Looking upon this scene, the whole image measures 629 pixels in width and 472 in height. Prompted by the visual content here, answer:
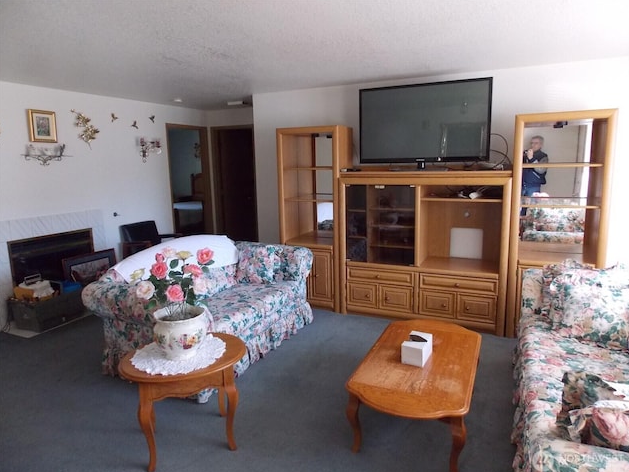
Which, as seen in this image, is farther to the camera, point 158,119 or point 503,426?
point 158,119

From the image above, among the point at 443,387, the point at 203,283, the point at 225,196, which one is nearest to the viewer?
the point at 443,387

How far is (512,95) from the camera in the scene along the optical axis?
12.4ft

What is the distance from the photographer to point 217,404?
8.94 feet

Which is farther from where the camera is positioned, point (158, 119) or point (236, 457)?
point (158, 119)

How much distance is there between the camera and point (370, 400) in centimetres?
202

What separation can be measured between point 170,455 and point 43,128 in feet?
11.1

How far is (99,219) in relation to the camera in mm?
4723

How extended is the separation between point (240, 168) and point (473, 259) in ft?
12.8

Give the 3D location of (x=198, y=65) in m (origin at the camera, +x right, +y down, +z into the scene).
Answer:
(-0.91, -1.33, 3.43)

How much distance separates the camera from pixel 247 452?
2272mm

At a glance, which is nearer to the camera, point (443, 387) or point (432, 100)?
point (443, 387)

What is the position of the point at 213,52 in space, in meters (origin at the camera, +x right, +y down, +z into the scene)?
(-0.71, -1.28, 3.06)

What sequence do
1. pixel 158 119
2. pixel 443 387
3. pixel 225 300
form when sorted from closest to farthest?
1. pixel 443 387
2. pixel 225 300
3. pixel 158 119

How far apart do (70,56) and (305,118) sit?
2.25m

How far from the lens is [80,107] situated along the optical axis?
4484 mm

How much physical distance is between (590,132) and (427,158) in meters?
1.27

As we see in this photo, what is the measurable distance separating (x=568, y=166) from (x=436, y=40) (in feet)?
4.82

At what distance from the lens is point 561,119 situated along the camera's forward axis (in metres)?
3.24

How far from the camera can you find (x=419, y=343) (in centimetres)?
235

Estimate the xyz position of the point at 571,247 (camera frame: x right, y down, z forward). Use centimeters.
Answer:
(219, 10, 372)

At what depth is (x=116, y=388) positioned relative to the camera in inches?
116

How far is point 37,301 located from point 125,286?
159 centimetres
